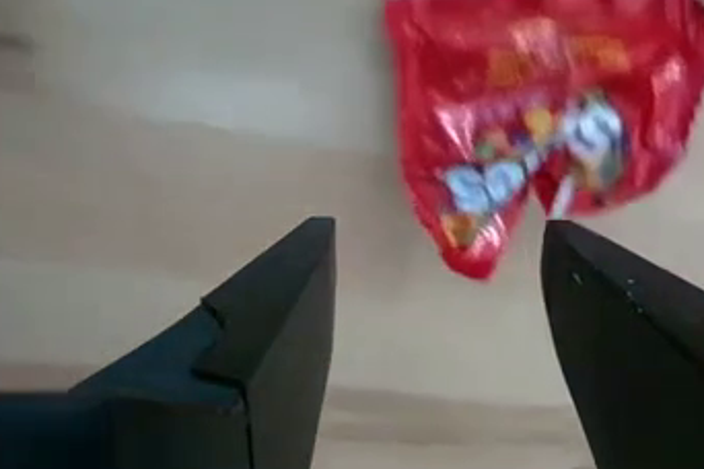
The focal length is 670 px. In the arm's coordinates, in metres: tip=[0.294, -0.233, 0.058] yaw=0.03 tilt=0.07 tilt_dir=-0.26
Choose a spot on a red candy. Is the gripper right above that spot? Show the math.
Red candy: at (552, 128)
Spot straight below the gripper: (426, 145)
Offset right in the picture ~ 0.028 m
Offset up in the picture ~ 0.003 m
Picture right, in the arm's axes = (cos(yaw), sin(yaw)) = (cos(0.03), sin(0.03)) = (1.000, 0.030)
Picture up, in the arm's axes = (-sin(yaw), cos(yaw)) = (-0.030, 1.000)
Move = offset right * picture right + offset up * picture up = 0.028 * (1.000, 0.030) + 0.003 * (-0.030, 1.000) = (0.028, 0.004) m
Target = tip + move = (0.294, -0.233) + (0.028, 0.004) = (0.322, -0.229) m
Length of the move = sqrt(0.028**2 + 0.004**2) = 0.028 m
Lined up (within 0.02 m)? 0.028 >= 0.02, so no
